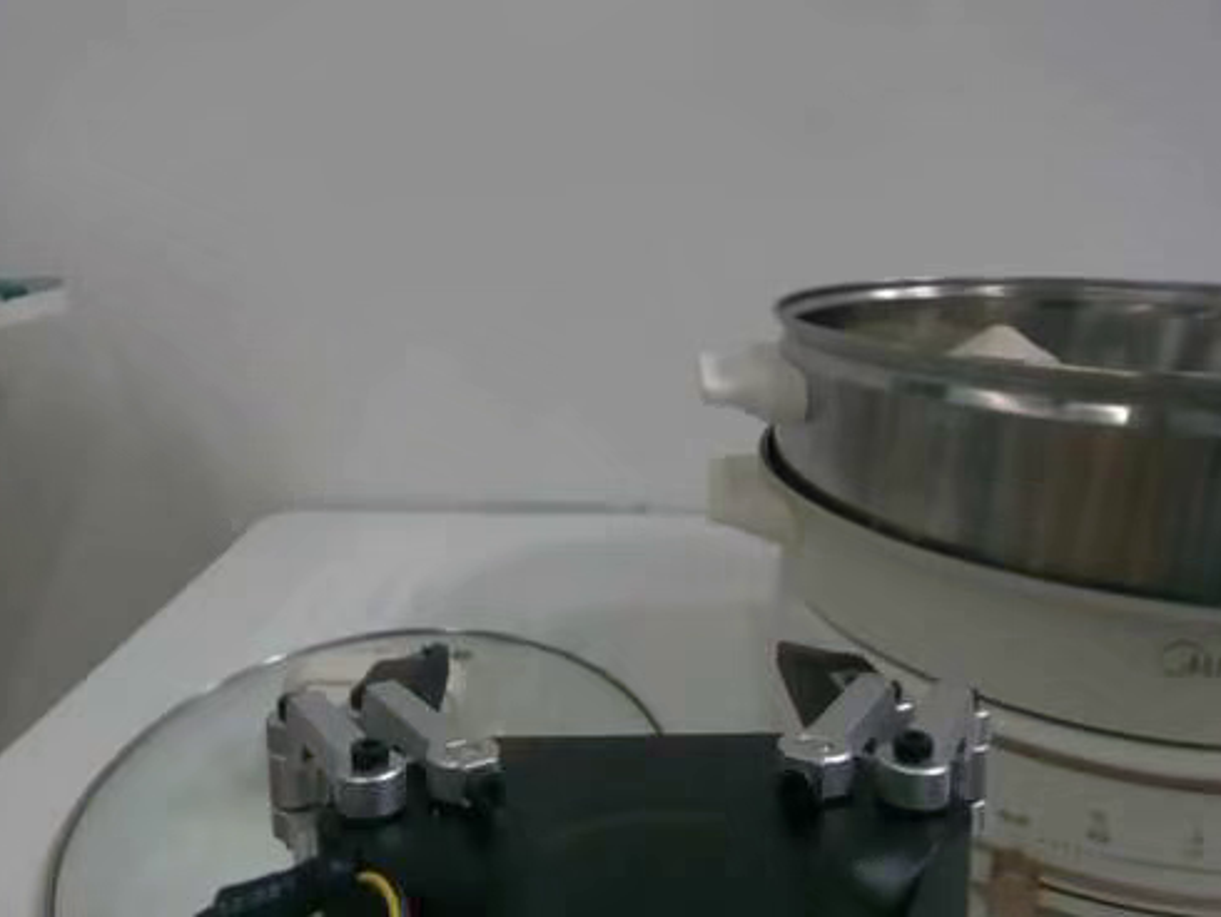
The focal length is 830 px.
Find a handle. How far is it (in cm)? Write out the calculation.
Pixel: (751, 380)
Edge pixels: (701, 383), (806, 383)
Span in the image = 806 - 701 = 105 px
Physical span: about 4.6 cm
Distance = focal length * physical span / span in the image = 830 * 4.6 / 105 = 36.4 cm
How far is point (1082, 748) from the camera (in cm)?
29.1
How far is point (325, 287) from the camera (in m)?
0.685
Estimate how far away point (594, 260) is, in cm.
66.8
